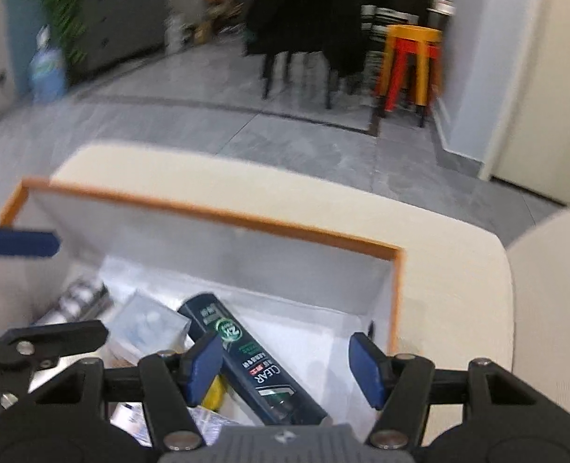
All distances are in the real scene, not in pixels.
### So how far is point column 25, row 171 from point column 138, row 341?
5.2 feet

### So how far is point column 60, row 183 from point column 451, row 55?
6.6 feet

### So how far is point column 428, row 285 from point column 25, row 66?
9.1 feet

